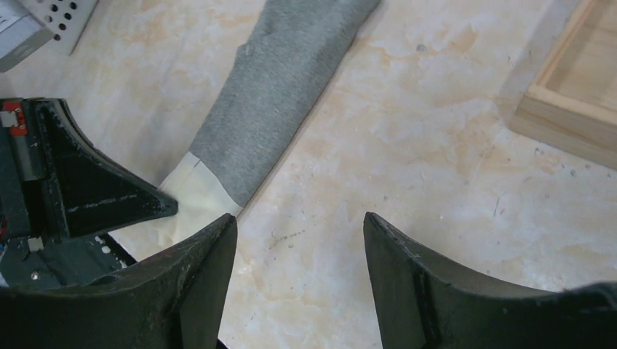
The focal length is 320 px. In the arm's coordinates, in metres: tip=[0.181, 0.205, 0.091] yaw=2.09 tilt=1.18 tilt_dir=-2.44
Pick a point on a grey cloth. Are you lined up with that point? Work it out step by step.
Grey cloth: pixel (289, 56)
Where the gripper would land if lowered vertically: (347, 235)
Offset right in the picture ≈ -0.043 m
Offset up in the picture ≈ 0.150 m
Picture right, in the arm's axes = (cos(yaw), sin(yaw)) = (cos(2.09), sin(2.09)) = (-0.496, 0.868)
Picture up, in the arm's axes = (-sin(yaw), cos(yaw)) = (-0.868, -0.496)
Move = offset right × picture right + offset up × picture up = -0.043 × (-0.496, 0.868) + 0.150 × (-0.868, -0.496) = (-0.109, -0.112) m
Target = tip + move = (0.181, 0.205) + (-0.109, -0.112) = (0.072, 0.093) m
Distance to move = √((-0.109)² + (-0.112)²) = 0.156 m
Lined up (within 0.02 m)? 0.156 ≥ 0.02, so no
